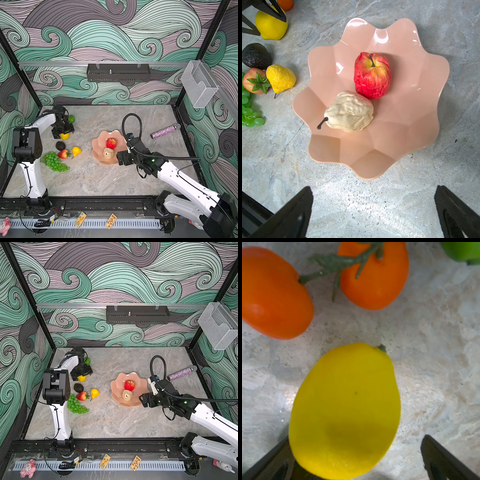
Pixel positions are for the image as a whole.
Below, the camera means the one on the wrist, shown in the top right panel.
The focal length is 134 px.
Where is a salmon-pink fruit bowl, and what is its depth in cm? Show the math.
Position in the image: (415, 113)
Edges: (308, 145), (428, 52)
Span in the image = sqrt((428 - 308)^2 + (145 - 52)^2) = 152 px
Actual span ≈ 23.6 cm
Distance = focal length * actual span / span in the image = 134 * 23.6 / 152 = 20.8 cm
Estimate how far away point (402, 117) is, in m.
0.23
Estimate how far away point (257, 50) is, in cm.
32.9
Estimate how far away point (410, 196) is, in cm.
22.1
